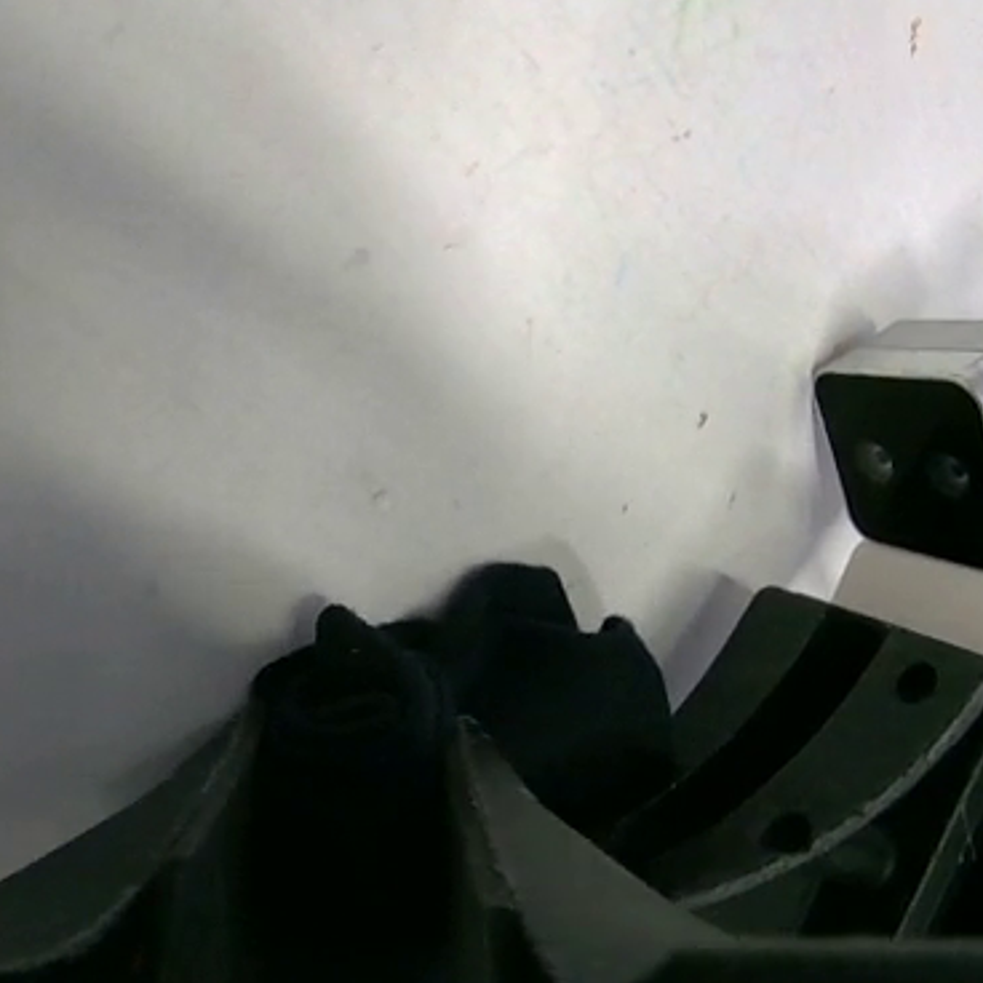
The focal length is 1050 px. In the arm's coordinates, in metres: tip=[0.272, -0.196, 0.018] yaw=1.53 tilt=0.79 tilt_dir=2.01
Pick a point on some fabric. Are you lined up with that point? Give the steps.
Fabric: pixel (348, 834)
Going straight down, the gripper lands at: (352, 737)
Gap right in the image ≈ -0.010 m
Gap up in the image ≈ -0.005 m
Image right, in the arm's axes = (cos(yaw), sin(yaw)) = (cos(1.53), sin(1.53)) = (0.041, 0.999)
Image up, in the arm's axes = (-sin(yaw), cos(yaw)) = (-0.999, 0.041)
Move = gap right × image right + gap up × image up = -0.010 × (0.041, 0.999) + (-0.005) × (-0.999, 0.041) = (0.005, -0.010) m
Goal = tip + move = (0.272, -0.196) + (0.005, -0.010) = (0.277, -0.206) m
Length of the move = √(0.005² + (-0.010)²) = 0.011 m
Lined up (within 0.02 m)? 0.011 < 0.02, so yes
